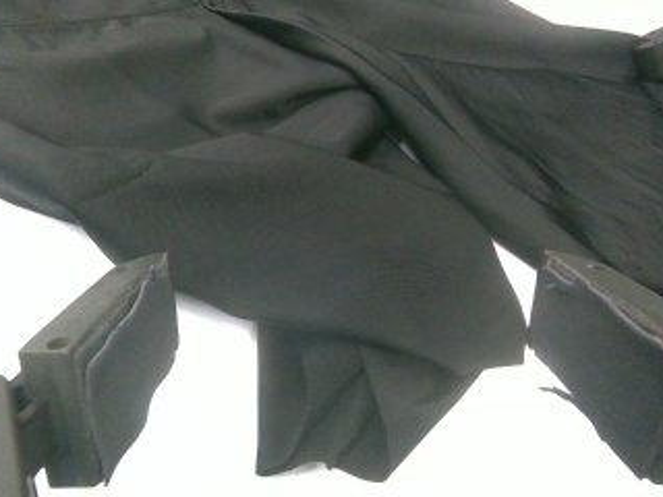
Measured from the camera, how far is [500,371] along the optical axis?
163 millimetres

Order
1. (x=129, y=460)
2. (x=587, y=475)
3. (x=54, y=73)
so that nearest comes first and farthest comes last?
1. (x=129, y=460)
2. (x=587, y=475)
3. (x=54, y=73)

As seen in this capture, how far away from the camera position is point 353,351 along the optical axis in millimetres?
131

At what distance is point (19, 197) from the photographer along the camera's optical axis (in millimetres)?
158

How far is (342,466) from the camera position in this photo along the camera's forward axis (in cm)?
13.4

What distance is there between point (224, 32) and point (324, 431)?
0.198m

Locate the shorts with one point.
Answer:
[326,257]

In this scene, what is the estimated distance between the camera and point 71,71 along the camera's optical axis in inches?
7.87

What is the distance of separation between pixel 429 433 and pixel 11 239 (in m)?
0.163

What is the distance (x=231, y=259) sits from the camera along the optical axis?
13.7 cm

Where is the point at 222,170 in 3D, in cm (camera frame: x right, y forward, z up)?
(-3.4, 13.7, 2.4)

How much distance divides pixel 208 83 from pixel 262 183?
10.1 cm

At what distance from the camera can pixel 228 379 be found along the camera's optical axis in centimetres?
14.4

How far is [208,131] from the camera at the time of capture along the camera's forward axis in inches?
7.89

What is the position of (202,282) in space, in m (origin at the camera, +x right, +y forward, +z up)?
(-0.037, 0.126, -0.010)

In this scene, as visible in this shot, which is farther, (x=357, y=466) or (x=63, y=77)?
(x=63, y=77)

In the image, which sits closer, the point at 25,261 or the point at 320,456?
the point at 320,456

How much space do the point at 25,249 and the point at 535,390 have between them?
0.190 metres
